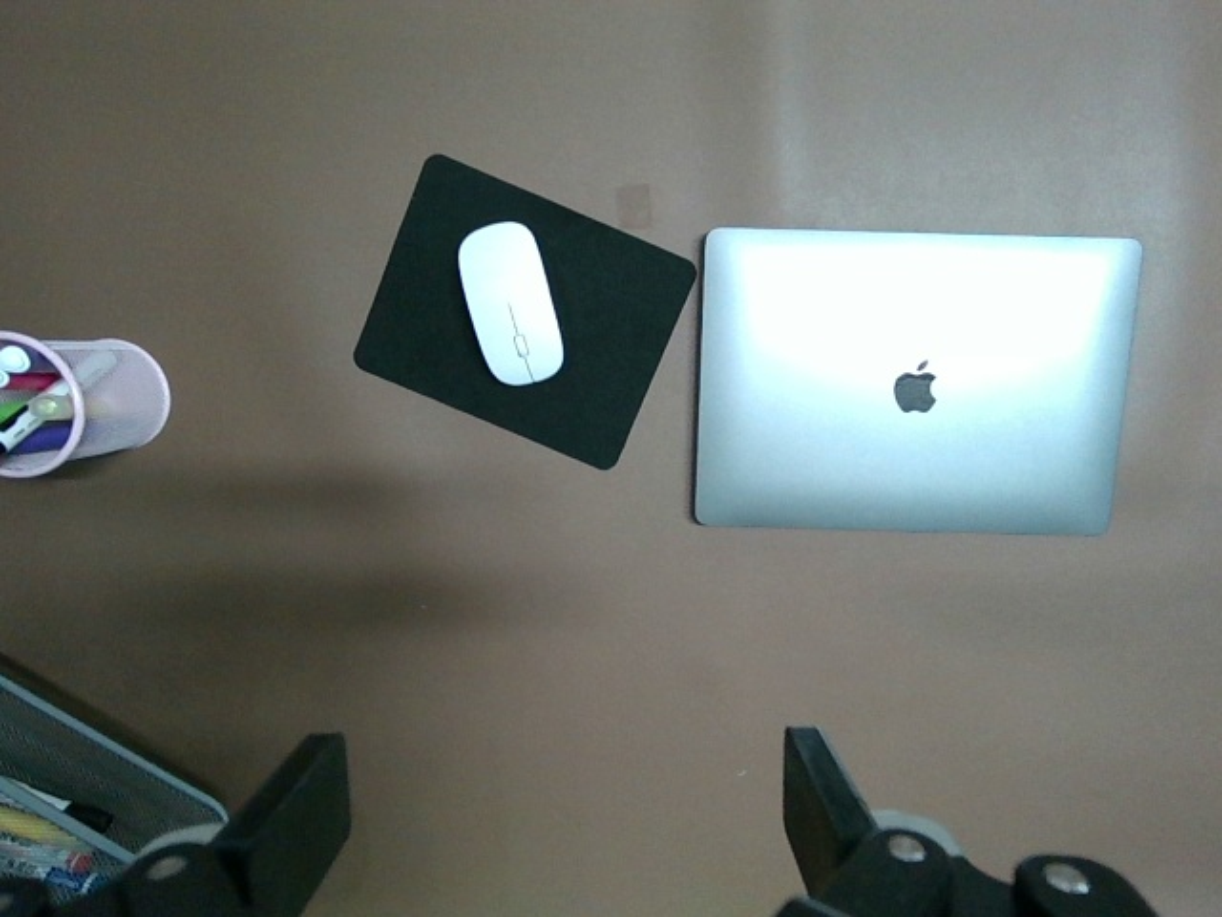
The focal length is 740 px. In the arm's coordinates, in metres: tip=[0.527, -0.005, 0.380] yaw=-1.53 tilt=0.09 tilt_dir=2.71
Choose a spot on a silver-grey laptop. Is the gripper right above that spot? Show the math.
Silver-grey laptop: pixel (902, 381)
Going straight down, the gripper lands at: (623, 465)
Error right in the image ≈ 0.199 m
Error up in the image ≈ 0.059 m
Image right, in the arm's axes = (cos(yaw), sin(yaw)) = (cos(-1.53), sin(-1.53)) = (0.041, -0.999)
Image up, in the arm's axes = (-sin(yaw), cos(yaw)) = (0.999, 0.041)
Move = error right · image right + error up · image up = 0.199 · (0.041, -0.999) + 0.059 · (0.999, 0.041) = (0.067, -0.196) m
Target = tip + move = (0.527, -0.005) + (0.067, -0.196) = (0.594, -0.201) m
Length of the move = √(0.067² + (-0.196)²) = 0.207 m
Lined up (within 0.02 m)? 0.207 ≥ 0.02, so no
